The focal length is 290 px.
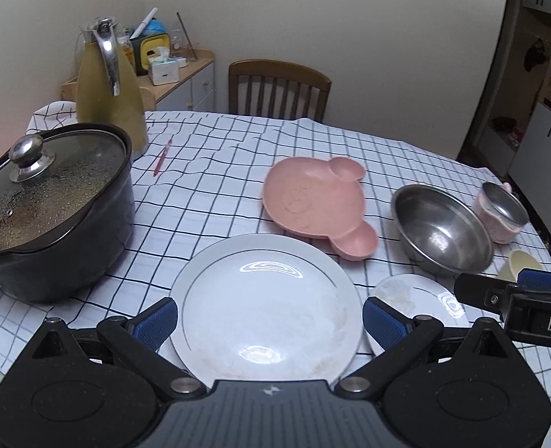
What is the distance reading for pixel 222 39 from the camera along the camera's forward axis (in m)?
1.04

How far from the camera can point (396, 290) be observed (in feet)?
1.11

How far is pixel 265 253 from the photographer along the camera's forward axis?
14.30 inches

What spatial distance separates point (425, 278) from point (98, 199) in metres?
0.40

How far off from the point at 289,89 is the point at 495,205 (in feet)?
3.15

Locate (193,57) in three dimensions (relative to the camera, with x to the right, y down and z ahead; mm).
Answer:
(-339, -699, 1034)

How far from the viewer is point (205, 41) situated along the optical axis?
41.27 inches

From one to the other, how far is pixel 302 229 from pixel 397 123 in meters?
1.10

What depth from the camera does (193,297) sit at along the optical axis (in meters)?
0.31

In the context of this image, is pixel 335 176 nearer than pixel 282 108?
Yes

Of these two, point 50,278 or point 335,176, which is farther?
point 335,176

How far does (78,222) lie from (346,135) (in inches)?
23.58

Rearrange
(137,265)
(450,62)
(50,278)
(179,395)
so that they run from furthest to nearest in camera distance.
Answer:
(450,62)
(137,265)
(50,278)
(179,395)

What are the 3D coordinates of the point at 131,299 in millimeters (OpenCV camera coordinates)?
(-167, 87, 297)

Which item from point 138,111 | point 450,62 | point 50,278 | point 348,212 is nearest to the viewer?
point 50,278

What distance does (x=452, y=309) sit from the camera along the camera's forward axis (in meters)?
0.32

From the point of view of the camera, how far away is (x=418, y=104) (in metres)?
1.15

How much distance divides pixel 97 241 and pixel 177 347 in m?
0.14

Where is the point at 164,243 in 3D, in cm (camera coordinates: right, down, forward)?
(-14.8, 2.6, 36.6)

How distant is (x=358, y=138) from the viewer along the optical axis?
0.66m

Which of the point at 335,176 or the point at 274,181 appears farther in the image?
the point at 335,176

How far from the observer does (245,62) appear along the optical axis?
1.07 m

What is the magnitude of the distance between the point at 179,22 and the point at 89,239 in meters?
1.15
